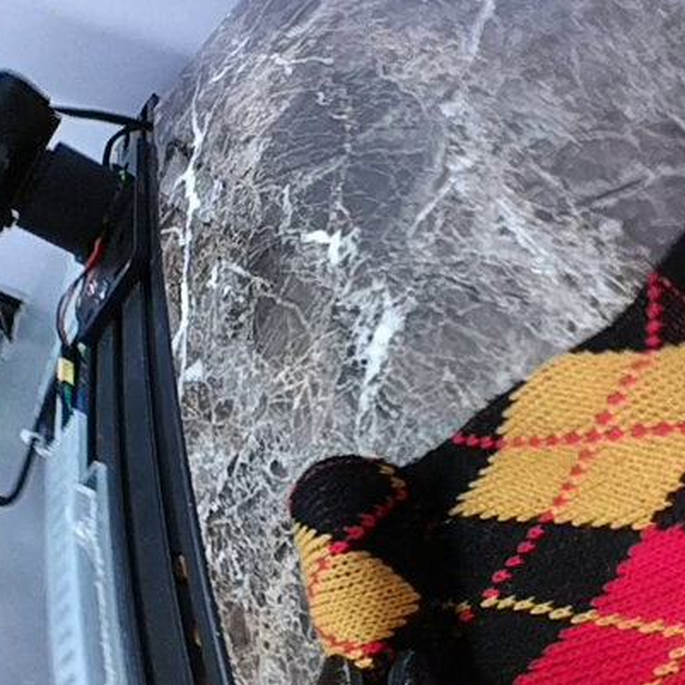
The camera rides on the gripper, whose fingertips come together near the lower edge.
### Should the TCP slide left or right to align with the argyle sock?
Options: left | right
right

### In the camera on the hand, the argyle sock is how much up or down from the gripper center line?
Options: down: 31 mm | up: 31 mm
up: 31 mm

